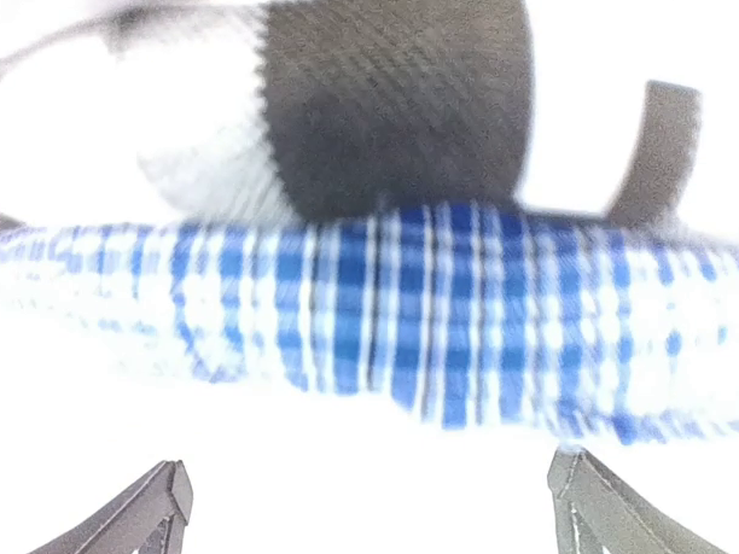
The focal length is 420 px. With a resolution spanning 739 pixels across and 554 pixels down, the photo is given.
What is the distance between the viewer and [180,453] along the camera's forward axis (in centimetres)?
12.2

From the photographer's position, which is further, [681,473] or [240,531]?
[240,531]

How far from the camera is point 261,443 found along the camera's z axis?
0.116 m

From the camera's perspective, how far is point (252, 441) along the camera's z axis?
0.117 m

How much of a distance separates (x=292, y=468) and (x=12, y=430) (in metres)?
0.152

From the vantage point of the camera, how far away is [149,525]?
0.223 ft

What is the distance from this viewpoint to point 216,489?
0.118 m

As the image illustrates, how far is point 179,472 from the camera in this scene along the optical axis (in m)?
0.085

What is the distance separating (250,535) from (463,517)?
0.221ft

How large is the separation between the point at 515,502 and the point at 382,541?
40mm

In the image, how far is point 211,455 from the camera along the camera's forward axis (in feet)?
0.392

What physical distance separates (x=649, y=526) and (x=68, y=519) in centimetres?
20.4

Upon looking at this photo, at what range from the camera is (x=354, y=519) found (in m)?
0.109

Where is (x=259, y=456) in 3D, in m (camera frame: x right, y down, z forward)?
(-0.034, 0.055, 0.116)

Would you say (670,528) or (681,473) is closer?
(670,528)

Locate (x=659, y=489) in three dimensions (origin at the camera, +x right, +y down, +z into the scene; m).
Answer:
(0.088, 0.064, 0.093)

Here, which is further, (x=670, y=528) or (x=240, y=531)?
(x=240, y=531)

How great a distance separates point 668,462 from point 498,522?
0.055 m

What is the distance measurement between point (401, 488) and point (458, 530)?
2.2cm

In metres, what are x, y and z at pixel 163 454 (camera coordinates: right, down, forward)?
(-0.071, 0.062, 0.123)

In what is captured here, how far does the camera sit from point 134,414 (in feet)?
0.417

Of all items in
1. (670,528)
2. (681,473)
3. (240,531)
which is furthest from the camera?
(240,531)

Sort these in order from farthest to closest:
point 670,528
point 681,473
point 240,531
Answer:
point 240,531
point 681,473
point 670,528
